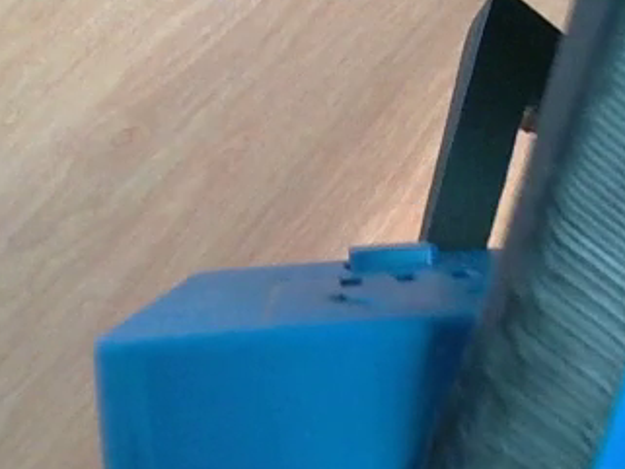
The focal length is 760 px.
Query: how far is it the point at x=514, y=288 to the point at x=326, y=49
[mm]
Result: Close to 372 mm.
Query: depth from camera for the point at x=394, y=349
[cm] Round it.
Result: Somewhere near 6 cm.
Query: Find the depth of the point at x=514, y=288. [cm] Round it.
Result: Roughly 5 cm from the viewpoint.
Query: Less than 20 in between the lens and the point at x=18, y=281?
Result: Yes
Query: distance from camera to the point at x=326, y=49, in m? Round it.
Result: 0.41 m from the camera.
